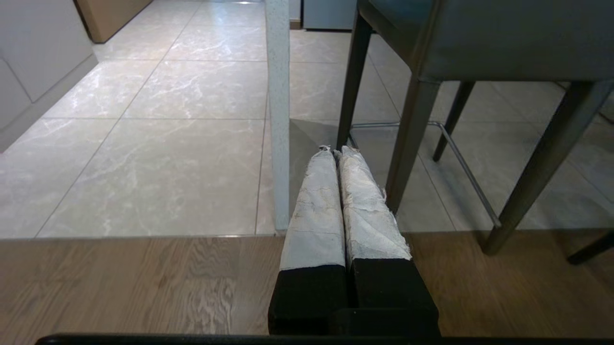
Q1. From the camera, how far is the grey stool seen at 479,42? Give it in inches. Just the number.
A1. 18.2

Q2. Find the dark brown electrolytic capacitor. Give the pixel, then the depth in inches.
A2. Dark brown electrolytic capacitor not found.

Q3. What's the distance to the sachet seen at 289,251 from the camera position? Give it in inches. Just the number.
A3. Not found.

